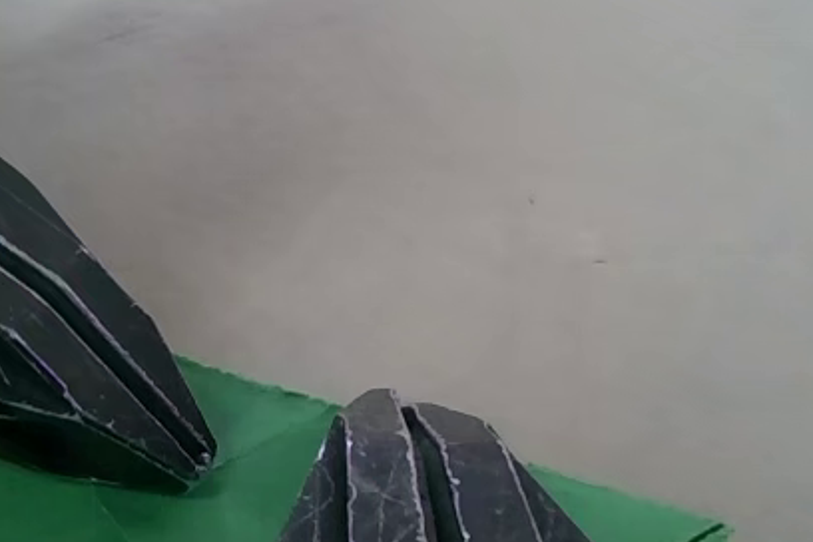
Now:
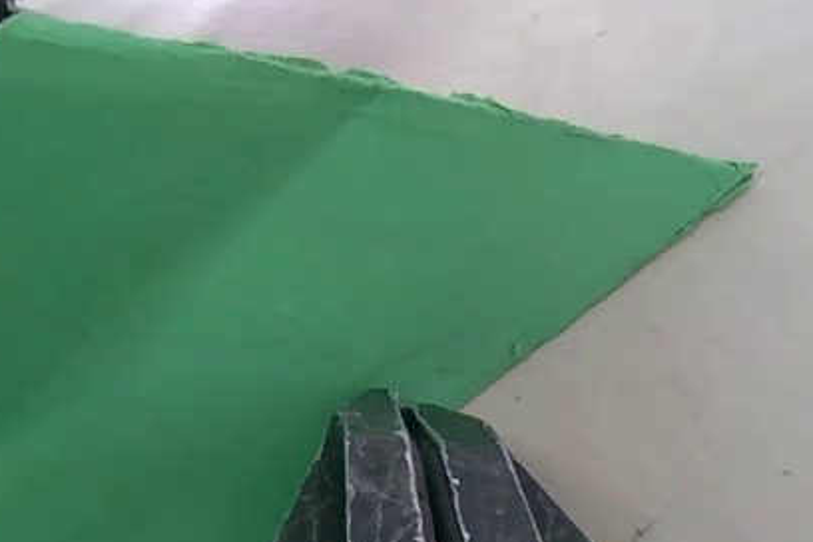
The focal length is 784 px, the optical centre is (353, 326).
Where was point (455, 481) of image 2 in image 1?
on the gripper
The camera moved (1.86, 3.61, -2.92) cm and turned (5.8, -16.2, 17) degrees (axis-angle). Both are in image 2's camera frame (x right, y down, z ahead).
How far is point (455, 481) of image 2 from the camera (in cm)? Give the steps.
Same point in image 1: it moves with the camera, so can't triangulate
Depth by eye: about 7.3 cm
